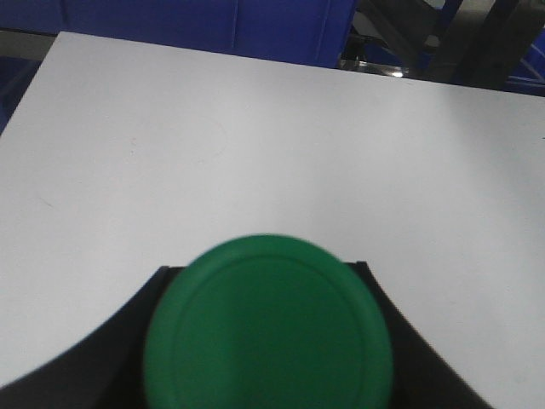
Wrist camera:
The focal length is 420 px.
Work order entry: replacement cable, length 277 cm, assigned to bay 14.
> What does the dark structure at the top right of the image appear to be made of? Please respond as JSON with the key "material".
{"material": "metal"}
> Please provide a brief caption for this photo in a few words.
Round object above a pale surface
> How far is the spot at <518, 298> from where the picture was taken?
0.285 meters
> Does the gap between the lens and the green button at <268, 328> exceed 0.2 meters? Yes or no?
No
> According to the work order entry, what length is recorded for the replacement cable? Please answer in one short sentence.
The recorded length of the replacement cable is 277 cm.
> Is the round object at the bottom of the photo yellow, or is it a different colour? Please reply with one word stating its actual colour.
Green
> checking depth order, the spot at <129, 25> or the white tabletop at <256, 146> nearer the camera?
The white tabletop at <256, 146>
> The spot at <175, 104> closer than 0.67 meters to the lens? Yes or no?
Yes
